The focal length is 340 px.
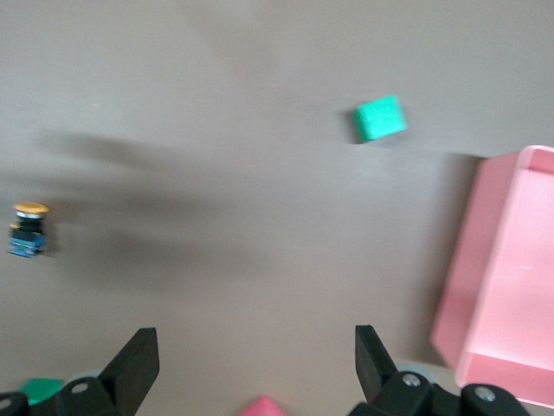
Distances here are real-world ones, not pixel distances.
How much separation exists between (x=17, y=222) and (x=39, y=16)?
0.30m

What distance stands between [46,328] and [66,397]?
0.55 m

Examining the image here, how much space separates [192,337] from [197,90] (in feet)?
1.25

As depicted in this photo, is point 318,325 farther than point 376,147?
Yes

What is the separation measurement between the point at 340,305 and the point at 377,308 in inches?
2.32

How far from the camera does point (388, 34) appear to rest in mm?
479

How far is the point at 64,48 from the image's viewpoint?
48.4cm

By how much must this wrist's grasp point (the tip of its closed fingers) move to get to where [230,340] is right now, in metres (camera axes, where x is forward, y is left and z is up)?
(0.371, 0.067, -0.149)

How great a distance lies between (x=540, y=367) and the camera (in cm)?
53.4

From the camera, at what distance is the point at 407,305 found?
0.53 m

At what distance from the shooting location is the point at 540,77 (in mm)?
483

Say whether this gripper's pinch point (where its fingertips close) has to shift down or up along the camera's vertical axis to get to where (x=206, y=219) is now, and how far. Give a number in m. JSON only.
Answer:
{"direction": "up", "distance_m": 0.044}

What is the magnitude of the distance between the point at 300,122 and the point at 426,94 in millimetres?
188

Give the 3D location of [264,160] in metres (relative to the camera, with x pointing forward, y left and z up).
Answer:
(0.502, 0.022, 0.073)

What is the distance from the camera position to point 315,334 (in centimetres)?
53.2

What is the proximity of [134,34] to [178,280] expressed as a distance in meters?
0.37

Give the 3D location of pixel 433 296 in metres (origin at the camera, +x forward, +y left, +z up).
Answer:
(0.523, -0.242, -0.137)

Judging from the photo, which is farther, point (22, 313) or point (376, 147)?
point (22, 313)

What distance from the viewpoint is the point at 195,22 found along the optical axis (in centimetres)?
47.9

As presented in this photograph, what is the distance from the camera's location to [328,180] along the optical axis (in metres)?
0.51

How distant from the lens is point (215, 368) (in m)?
0.54

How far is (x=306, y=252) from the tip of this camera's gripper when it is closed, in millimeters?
357

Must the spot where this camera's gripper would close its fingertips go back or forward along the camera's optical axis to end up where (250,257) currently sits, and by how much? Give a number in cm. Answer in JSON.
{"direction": "forward", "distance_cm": 35.5}

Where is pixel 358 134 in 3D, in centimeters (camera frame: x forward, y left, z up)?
(49.6, -11.8, 11.0)
